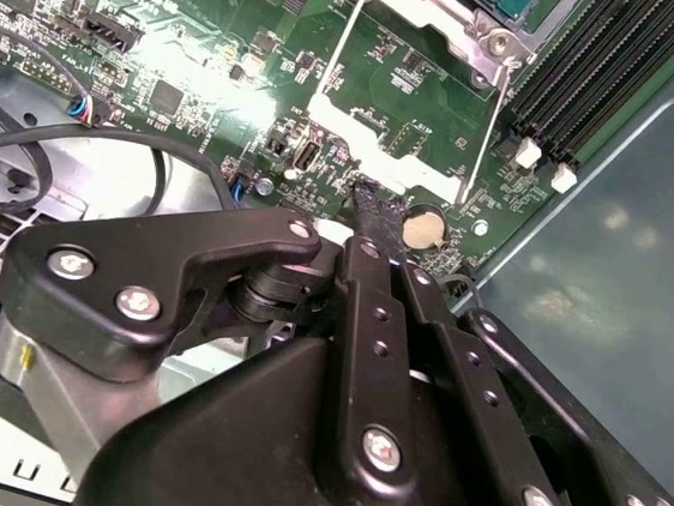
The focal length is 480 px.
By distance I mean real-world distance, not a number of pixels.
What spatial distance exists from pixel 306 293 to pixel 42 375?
58 mm

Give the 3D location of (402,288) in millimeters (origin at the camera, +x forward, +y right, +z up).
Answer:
(121, 16, -9)

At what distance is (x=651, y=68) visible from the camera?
0.181m

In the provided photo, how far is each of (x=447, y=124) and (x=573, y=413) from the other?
12.9cm

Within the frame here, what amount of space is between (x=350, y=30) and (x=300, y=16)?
19mm

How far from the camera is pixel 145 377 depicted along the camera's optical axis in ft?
0.236

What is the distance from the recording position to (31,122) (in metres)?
0.205

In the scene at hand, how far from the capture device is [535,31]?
0.571 ft

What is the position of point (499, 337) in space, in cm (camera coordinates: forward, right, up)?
(11.7, 4.0, -2.1)

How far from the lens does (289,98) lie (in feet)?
0.617

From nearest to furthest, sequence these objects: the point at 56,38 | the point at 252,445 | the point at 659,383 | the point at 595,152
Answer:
the point at 252,445, the point at 659,383, the point at 56,38, the point at 595,152

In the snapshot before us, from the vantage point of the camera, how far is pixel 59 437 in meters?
0.067

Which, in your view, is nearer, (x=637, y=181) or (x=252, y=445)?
(x=252, y=445)

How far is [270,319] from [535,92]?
14.2cm

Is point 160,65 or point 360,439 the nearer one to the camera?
point 360,439

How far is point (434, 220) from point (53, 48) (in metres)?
0.168

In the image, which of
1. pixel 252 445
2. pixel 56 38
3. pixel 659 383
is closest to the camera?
pixel 252 445

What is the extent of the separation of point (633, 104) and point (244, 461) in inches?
8.06

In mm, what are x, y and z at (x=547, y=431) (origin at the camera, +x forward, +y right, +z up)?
(100, 44, -37)

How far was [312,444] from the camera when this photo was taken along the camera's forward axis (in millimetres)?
67

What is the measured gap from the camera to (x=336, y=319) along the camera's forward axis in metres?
0.095

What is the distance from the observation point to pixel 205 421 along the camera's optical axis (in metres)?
0.062
